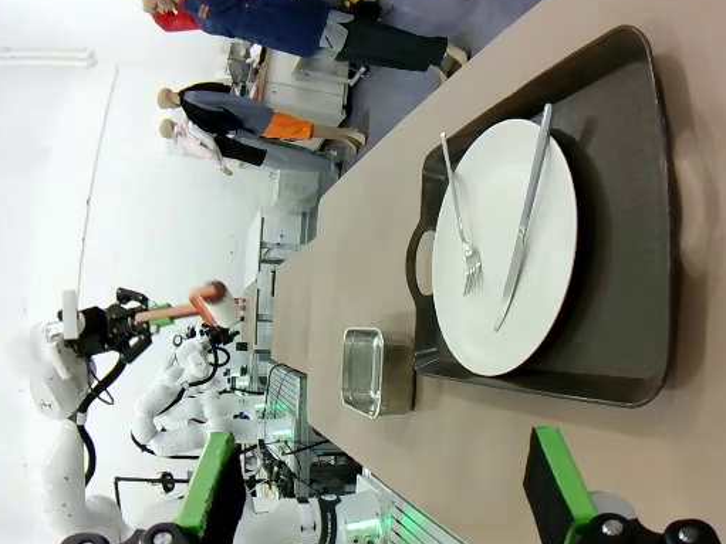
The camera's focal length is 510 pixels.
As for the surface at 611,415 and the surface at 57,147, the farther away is the surface at 57,147.
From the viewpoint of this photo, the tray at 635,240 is 1.1 ft away.
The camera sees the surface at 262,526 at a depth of 3.4 ft.
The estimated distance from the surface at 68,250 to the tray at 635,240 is 18.7 ft.
